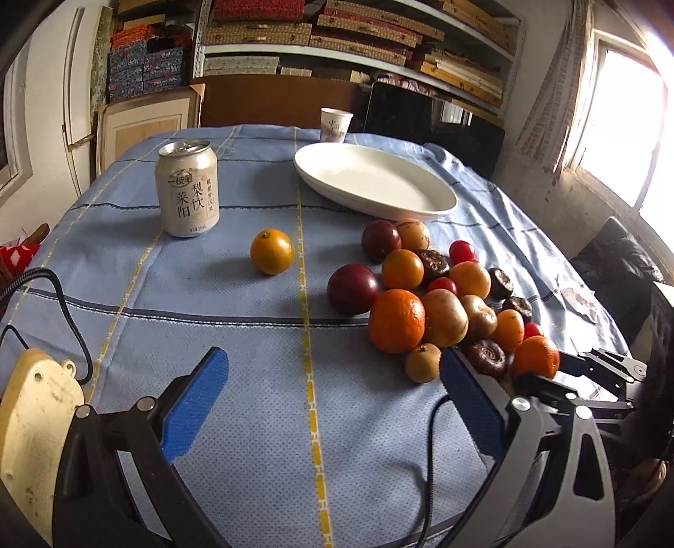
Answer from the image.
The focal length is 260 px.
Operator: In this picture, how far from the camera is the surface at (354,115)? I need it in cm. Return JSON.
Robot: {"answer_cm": 118.8}
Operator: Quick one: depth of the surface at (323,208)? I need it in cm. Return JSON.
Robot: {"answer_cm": 31.3}
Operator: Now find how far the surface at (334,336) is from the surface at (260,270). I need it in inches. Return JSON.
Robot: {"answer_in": 3.3}
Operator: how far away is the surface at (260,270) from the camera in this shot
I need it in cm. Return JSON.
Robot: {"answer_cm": 21.4}
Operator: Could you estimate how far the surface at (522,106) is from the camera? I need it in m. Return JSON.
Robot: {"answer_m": 1.072}
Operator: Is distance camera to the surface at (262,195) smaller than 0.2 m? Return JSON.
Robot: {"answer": false}
